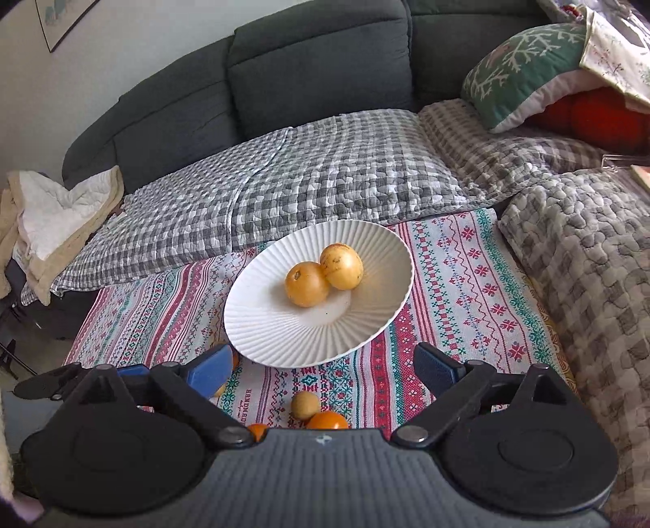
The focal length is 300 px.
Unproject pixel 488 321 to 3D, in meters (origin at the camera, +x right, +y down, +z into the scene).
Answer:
(0.155, 0.042, 0.252)

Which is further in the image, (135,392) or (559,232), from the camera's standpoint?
(559,232)

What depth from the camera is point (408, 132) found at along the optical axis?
0.585m

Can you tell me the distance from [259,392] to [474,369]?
0.248 metres

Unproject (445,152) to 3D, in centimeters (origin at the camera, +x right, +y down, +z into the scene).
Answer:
(23.5, -23.6, 51.4)

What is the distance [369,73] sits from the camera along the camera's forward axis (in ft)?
2.242

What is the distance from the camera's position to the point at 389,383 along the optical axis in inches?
9.88

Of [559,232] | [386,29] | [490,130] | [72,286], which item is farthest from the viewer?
[72,286]

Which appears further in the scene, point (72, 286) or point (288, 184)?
point (72, 286)

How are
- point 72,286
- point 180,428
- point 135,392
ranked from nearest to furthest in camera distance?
point 180,428 < point 135,392 < point 72,286

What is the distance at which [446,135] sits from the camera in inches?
21.13

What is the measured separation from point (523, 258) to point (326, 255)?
22.6 centimetres

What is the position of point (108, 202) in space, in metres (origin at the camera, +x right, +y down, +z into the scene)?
(-0.873, -0.301, 0.981)

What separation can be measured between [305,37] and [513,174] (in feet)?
2.391

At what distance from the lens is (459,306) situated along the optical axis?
0.281 m

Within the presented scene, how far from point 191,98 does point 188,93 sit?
0.026m

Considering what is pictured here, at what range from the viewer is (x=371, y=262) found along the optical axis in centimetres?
33.9

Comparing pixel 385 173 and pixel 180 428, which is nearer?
pixel 180 428

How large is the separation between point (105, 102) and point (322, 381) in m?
1.609

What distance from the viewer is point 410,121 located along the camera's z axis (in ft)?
2.141

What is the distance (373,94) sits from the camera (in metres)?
0.718

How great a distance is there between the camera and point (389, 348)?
0.271m

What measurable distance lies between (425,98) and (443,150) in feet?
1.032
